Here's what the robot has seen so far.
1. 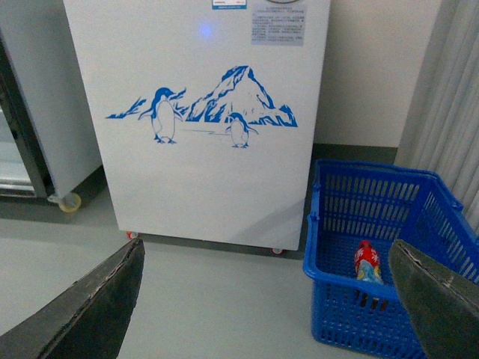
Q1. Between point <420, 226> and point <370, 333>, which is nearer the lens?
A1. point <370, 333>

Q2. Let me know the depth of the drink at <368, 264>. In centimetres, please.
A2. 73.0

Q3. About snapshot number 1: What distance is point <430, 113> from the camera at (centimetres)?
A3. 86.3

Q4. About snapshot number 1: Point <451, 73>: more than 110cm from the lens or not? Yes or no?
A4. No

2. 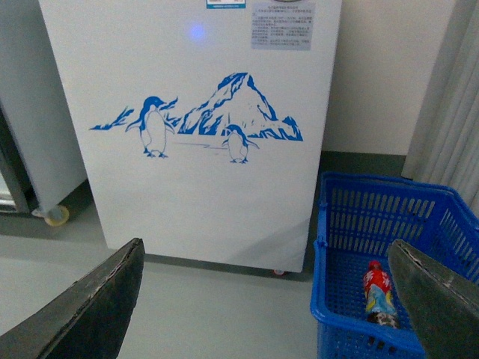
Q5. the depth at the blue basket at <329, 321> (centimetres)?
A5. 45.9

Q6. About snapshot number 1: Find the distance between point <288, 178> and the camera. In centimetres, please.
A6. 71.0

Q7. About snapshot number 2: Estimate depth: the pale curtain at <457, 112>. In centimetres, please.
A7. 77.1

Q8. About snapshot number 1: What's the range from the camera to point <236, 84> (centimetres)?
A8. 61.6

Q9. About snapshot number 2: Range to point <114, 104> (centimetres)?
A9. 60.4

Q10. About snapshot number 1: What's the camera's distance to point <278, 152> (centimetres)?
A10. 68.0

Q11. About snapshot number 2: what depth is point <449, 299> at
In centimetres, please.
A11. 7.5

